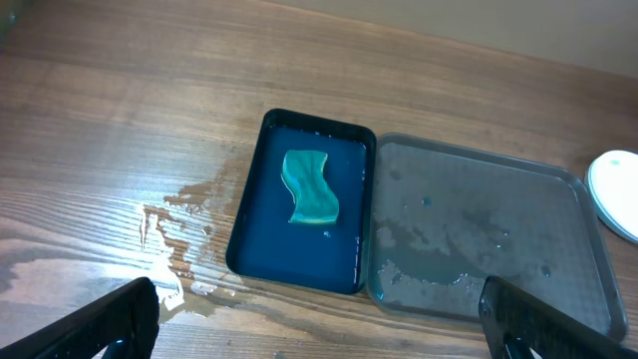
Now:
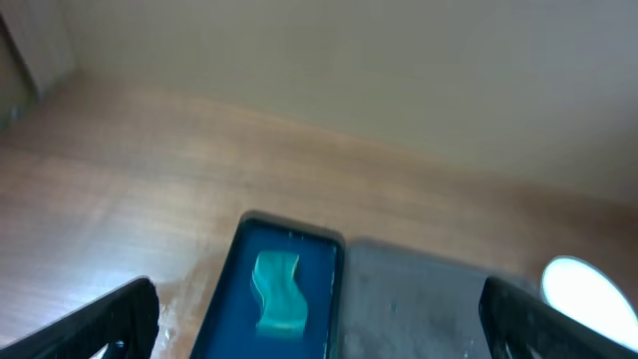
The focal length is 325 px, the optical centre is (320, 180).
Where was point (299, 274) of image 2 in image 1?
[328, 172]
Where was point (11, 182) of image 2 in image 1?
[27, 91]
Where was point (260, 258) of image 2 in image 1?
[288, 157]
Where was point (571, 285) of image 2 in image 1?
[620, 178]
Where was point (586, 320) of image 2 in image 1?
[632, 212]
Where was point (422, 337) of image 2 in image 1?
[455, 230]
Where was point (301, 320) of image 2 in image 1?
[333, 216]
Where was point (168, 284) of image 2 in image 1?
[199, 186]
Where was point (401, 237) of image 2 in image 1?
[435, 133]
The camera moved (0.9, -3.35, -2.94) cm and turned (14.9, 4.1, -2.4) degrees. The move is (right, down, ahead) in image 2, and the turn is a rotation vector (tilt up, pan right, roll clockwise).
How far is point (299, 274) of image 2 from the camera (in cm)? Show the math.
Match in image 1: (328, 172)
Lens distortion: small
With the camera's turn undone = (328, 172) rotated by (-14.9, -4.1, 2.4) degrees = (303, 258)
Shift in y = 258 − 274 = -16 px
Pixels from centre = 258 − 180 = 78 px
Depth = (focal length × move down − pixels from centre × move ahead) / shift = (325 × (-3.35) − 78 × (-2.94)) / (-16) = (-1088.75 − (-229.32)) / (-16) = -859.43 / (-16) = 53.7 cm
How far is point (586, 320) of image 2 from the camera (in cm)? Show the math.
Match in image 1: (632, 212)
Lens distortion: small
With the camera's turn undone = (632, 212) rotated by (-14.9, -4.1, 2.4) degrees = (605, 310)
Shift in x = 605 − 586 = 19 px
Pixels from centre = 605 − 320 = 285 px
Depth = (focal length × move right − pixels from centre × move ahead) / shift = (325 × 0.9 − 285 × (-2.94)) / 19 = (292.5 − (-837.9)) / 19 = 1130.4 / 19 = 59.5 cm
